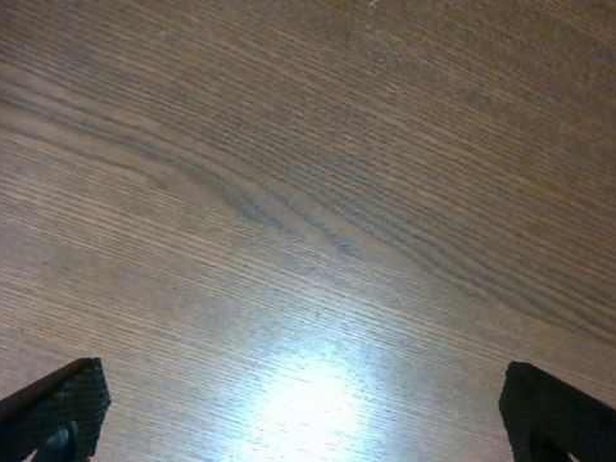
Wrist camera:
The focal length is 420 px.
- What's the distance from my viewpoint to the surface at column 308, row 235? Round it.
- That's 21 centimetres.
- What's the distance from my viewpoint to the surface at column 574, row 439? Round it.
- That's 7 centimetres.
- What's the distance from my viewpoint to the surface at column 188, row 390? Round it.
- That's 22 centimetres.
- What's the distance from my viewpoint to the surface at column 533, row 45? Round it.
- That's 19 centimetres.
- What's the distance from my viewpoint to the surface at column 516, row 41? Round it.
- That's 19 centimetres.
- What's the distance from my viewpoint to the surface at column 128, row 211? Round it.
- That's 19 centimetres.
